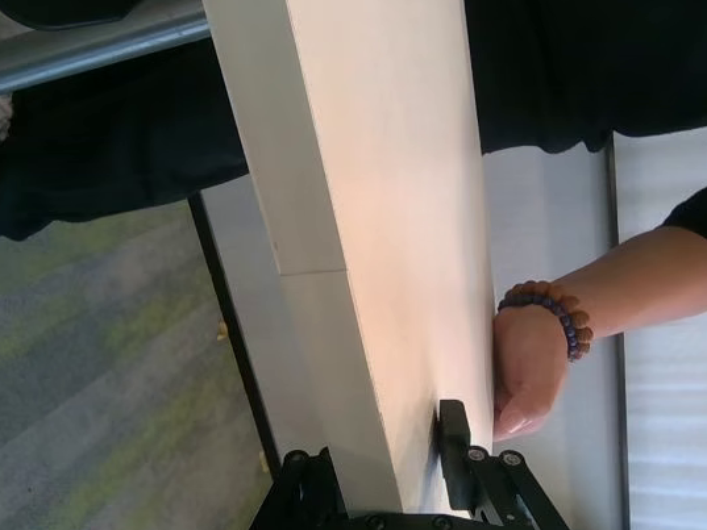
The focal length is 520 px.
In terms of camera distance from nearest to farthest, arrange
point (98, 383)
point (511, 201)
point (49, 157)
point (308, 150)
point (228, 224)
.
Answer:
point (308, 150), point (49, 157), point (98, 383), point (511, 201), point (228, 224)

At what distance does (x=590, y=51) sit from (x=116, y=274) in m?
0.956

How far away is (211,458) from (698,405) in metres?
1.169

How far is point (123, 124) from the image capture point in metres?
0.580

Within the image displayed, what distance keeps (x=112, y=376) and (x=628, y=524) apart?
4.249ft

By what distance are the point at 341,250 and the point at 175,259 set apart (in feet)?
4.066

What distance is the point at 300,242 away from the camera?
0.325 ft

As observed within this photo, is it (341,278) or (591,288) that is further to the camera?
(591,288)

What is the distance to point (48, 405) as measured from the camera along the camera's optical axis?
2.946ft

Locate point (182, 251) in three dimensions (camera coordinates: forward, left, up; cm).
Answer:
(128.6, 42.0, 3.2)

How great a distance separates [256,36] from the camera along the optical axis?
0.087 metres

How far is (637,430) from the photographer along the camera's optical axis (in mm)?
1210

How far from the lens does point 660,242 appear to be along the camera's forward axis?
0.455m

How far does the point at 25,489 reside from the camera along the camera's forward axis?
33.20 inches

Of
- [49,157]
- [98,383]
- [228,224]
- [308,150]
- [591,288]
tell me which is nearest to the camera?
[308,150]

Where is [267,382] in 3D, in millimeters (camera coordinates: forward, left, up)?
(1504, 247, -339)

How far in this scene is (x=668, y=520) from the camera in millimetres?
1254

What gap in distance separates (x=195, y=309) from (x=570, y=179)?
3.062 feet

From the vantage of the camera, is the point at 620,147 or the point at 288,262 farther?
the point at 620,147

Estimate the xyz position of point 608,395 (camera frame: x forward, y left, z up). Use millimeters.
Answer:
(1220, -613, -313)

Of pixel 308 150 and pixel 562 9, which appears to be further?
pixel 562 9

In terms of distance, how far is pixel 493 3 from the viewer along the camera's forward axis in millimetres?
471

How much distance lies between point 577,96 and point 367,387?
471 millimetres
